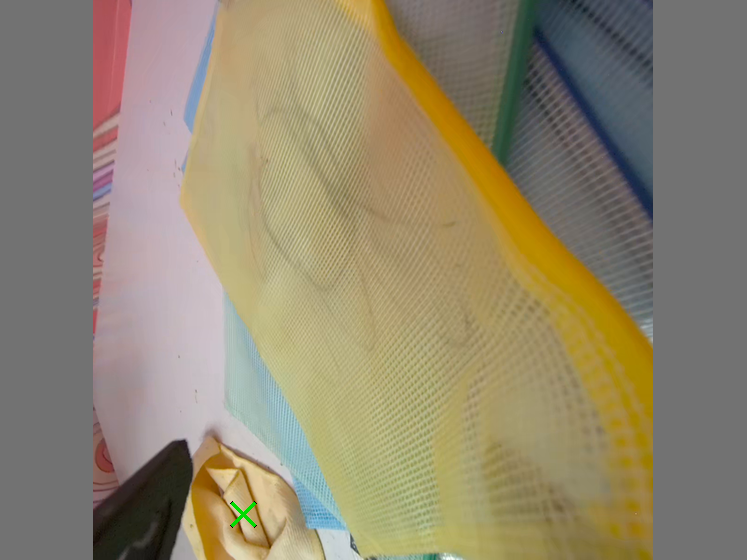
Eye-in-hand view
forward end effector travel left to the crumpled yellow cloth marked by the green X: 12.4 centimeters.
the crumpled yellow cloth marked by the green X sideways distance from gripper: Left by 10.7 centimeters.
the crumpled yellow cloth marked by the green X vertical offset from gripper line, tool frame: Down by 25.5 centimeters.
